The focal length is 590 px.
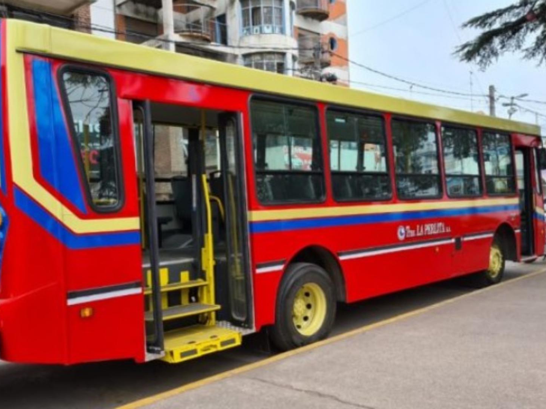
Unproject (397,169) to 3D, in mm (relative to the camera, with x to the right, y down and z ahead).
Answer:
(1632, -457, 7865)

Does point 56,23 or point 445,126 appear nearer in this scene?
point 445,126

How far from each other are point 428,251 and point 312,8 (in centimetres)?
3169

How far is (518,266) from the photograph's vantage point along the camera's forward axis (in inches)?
537

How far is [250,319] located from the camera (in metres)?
5.76

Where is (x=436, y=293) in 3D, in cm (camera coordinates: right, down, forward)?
(272, 149, 1003)

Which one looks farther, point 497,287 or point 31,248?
point 497,287

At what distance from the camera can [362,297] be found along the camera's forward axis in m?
7.19

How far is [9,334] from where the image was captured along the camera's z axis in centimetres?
403

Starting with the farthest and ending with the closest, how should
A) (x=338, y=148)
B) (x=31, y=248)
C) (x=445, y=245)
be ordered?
(x=445, y=245)
(x=338, y=148)
(x=31, y=248)

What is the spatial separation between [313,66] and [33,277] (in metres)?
30.8

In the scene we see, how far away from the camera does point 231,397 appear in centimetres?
466

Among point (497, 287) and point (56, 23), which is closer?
point (497, 287)

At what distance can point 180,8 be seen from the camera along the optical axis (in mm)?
30955

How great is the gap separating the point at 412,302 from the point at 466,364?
3.83m

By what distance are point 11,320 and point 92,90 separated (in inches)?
71.4

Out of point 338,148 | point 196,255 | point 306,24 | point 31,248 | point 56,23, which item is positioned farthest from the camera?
point 306,24

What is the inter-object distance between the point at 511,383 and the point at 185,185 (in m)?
4.03

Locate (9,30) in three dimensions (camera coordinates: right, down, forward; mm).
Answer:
(-1867, -1234, 4161)

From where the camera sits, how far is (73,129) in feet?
14.5

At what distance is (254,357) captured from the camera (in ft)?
20.6

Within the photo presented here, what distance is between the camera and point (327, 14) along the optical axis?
38.3 m

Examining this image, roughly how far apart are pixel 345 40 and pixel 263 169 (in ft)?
124
